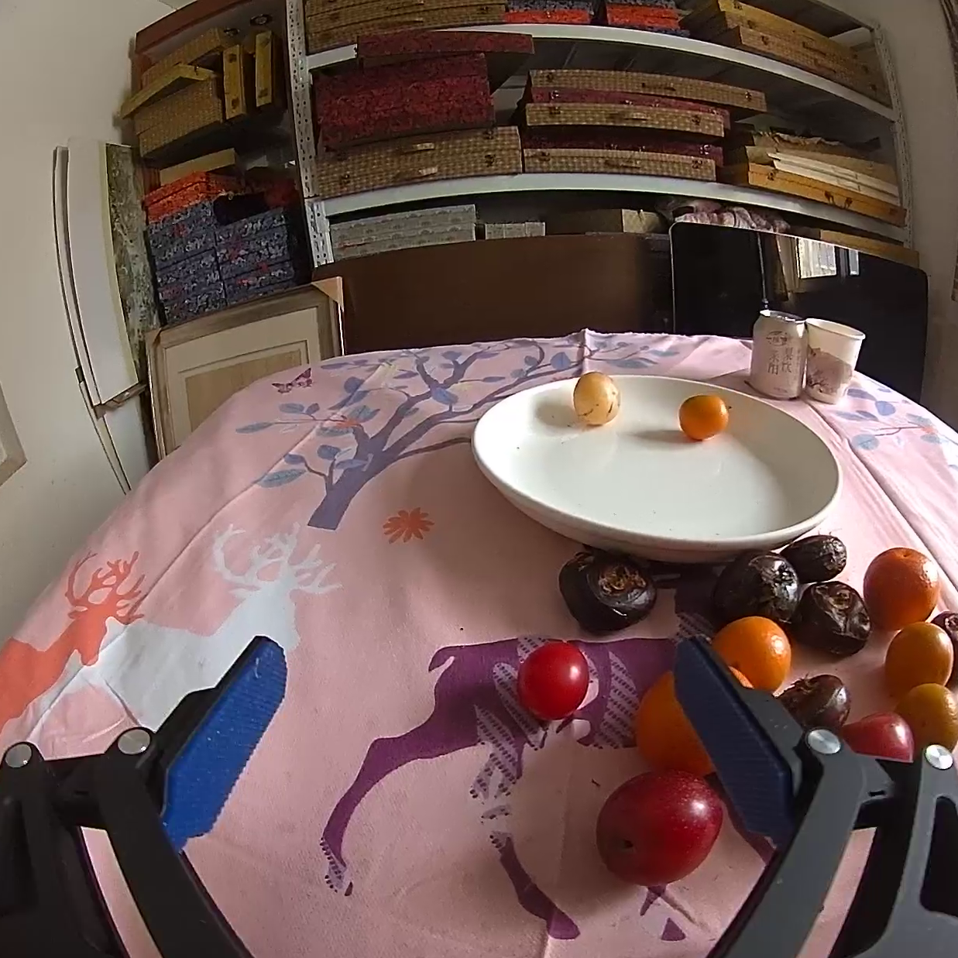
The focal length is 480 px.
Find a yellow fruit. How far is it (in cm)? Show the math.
Position in the image: (595, 397)
Opposite edges: (596, 372), (596, 427)
Apparent size = 427 - 372 = 55 px
Real size ≈ 4.4 cm
Depth = focal length · real size / apparent size = 480 · 4.4 / 55 = 38.4 cm
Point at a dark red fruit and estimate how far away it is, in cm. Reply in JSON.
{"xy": [660, 825], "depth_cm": 10.6}
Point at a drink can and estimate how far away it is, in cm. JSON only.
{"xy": [780, 353], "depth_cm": 41.3}
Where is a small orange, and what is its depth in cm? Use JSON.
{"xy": [704, 417], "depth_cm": 33.9}
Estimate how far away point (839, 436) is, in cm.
35.4
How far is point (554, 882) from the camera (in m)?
0.120
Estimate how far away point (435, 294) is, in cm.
114.7
